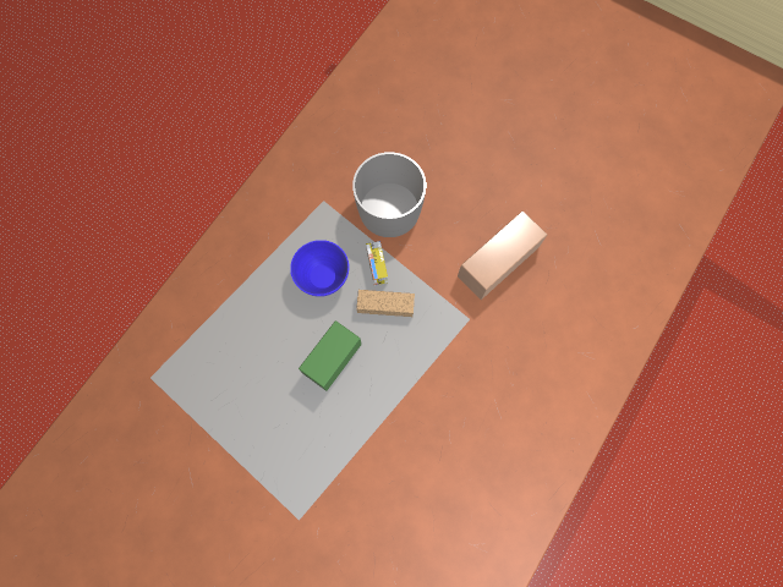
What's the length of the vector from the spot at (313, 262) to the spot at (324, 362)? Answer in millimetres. 186 millimeters
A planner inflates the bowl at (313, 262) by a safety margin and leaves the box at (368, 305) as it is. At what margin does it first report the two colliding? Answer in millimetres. 25 millimeters
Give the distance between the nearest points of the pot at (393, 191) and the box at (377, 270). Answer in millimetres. 18 millimeters
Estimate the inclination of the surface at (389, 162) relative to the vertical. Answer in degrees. 2 deg
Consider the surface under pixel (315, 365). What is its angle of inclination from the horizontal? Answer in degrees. 0 deg
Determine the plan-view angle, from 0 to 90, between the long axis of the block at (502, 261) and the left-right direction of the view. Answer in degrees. 42 deg
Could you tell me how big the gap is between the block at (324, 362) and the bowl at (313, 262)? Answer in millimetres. 45 millimeters
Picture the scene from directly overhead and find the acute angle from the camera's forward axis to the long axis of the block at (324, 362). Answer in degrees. 36 deg
